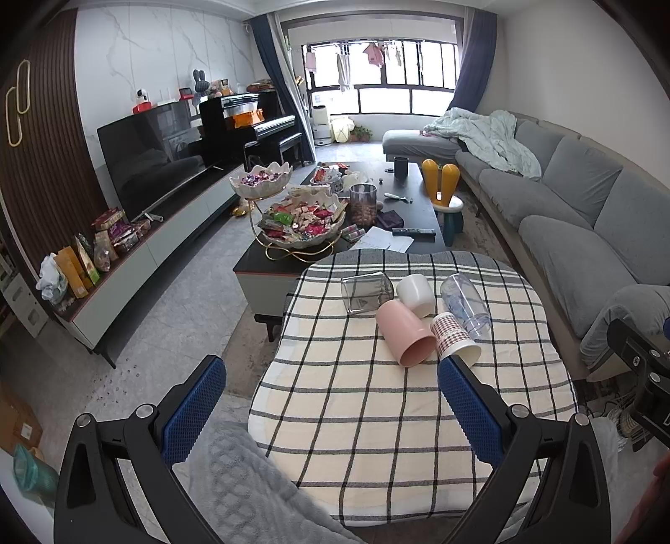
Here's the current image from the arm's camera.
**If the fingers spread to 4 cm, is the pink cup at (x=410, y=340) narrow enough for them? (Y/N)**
N

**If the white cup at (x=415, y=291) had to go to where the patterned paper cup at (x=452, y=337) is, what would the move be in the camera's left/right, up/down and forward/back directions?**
3.9 cm right / 7.1 cm down / 8.5 cm back

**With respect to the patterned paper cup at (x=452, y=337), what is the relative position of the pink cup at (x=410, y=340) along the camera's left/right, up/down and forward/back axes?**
7.5 cm left / 0.1 cm down / 0.6 cm back

